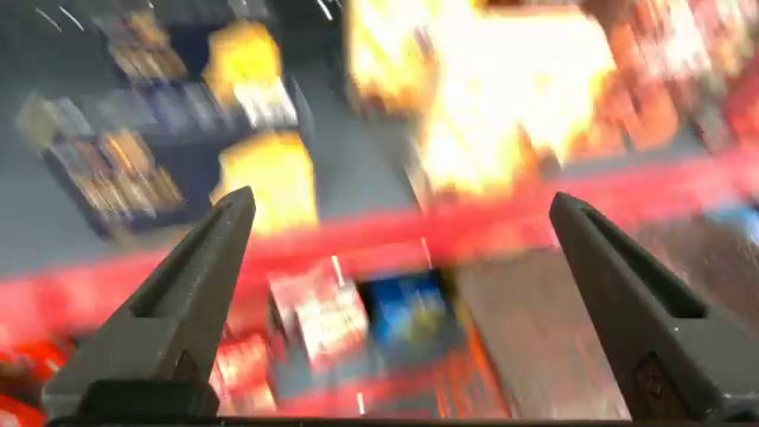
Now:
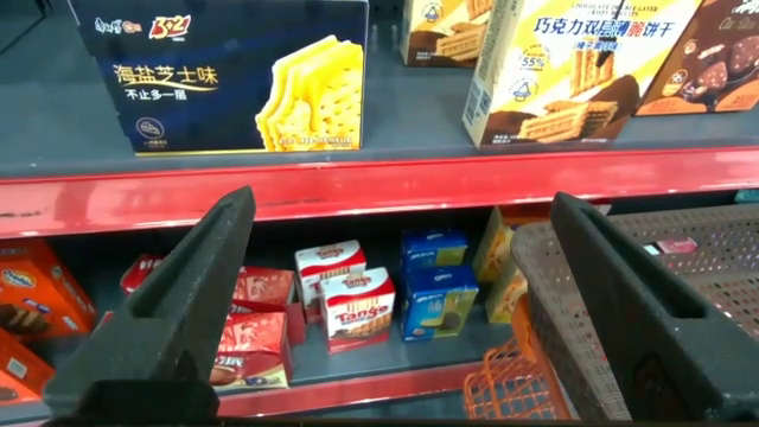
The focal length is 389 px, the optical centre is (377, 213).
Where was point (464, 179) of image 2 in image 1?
[411, 232]
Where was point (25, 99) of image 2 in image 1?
out of view
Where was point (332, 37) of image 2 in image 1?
[277, 139]
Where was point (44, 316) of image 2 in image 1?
[21, 363]
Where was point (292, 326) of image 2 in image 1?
[271, 345]
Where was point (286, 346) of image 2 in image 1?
[267, 365]
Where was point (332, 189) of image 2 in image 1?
[293, 255]
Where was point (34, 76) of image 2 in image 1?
out of view
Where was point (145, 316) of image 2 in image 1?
on the gripper
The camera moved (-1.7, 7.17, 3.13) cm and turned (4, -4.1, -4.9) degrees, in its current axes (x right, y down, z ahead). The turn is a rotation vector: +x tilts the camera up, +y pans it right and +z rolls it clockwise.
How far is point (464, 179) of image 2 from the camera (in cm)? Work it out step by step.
In image 1: (411, 232)
Lens distortion: small
Without the rotation = (411, 232) rotated by (-4, 4.1, 4.9) degrees = (437, 264)
Disparity in y = 264 - 179 = 85 px
Pixels from centre = 264 - 213 = 51 px
Depth = (focal length * move down - pixels from centre * move ahead) / disparity = (389 * 7.17 - 51 * 3.13) / 85 = (2789.13 - 159.63) / 85 = 2629.5 / 85 = 30.9 cm
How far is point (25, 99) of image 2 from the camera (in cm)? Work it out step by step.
In image 1: out of view, so can't triangulate
Estimated depth: about 32.7 cm
